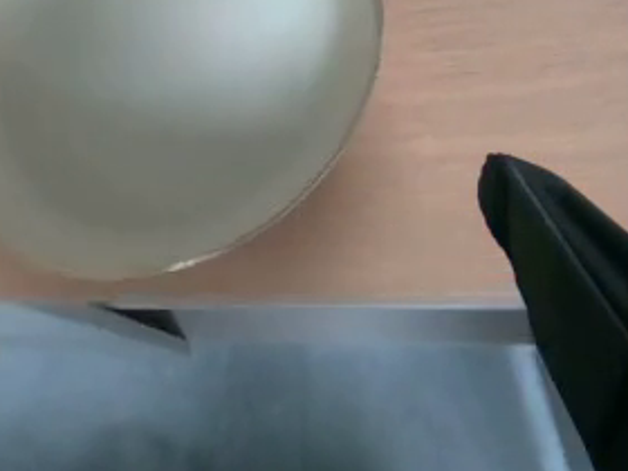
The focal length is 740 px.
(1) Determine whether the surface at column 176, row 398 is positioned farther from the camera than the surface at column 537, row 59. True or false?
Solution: true
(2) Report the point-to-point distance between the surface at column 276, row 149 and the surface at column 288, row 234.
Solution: 30 mm
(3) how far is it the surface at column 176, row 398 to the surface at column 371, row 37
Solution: 828 mm
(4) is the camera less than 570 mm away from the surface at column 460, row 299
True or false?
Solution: true
